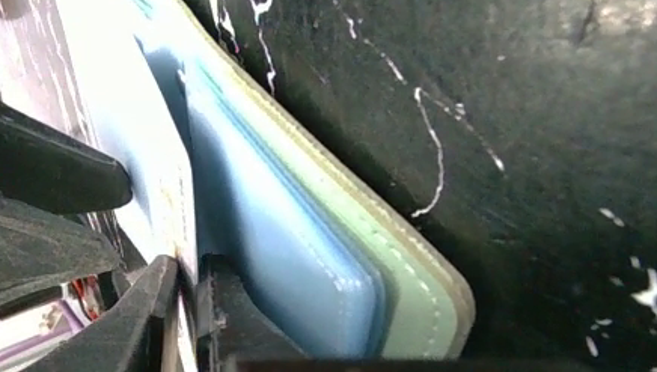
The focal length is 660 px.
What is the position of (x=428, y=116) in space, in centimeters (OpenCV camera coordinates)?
(1.1, -0.8, 8.0)

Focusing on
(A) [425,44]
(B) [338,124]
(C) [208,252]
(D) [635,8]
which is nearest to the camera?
(D) [635,8]

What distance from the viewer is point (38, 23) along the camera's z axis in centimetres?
27.9

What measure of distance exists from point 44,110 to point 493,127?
33.5 centimetres

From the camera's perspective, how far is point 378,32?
0.083 metres

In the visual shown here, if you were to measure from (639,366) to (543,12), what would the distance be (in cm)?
3.4

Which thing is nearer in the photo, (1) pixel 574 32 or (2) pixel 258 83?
(1) pixel 574 32

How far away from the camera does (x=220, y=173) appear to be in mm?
124

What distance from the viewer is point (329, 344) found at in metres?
0.102

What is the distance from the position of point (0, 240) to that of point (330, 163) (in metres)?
0.105

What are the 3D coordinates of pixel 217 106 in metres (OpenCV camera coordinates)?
(-0.020, -0.014, 0.116)

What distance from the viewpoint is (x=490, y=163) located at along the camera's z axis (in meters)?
0.075

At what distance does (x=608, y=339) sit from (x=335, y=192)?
1.54 inches

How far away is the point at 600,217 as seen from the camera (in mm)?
65

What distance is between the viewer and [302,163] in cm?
10.0

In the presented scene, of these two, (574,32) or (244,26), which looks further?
(244,26)

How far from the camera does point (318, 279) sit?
9.8 cm

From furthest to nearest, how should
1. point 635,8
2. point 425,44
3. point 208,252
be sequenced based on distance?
point 208,252 > point 425,44 > point 635,8

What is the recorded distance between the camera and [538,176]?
6.9 centimetres

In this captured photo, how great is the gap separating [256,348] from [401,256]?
2.3 centimetres

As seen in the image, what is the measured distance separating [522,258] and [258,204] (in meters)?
0.049

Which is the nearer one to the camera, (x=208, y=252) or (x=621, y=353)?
(x=621, y=353)

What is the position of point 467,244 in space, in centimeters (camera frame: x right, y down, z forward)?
(1.6, 0.7, 8.2)
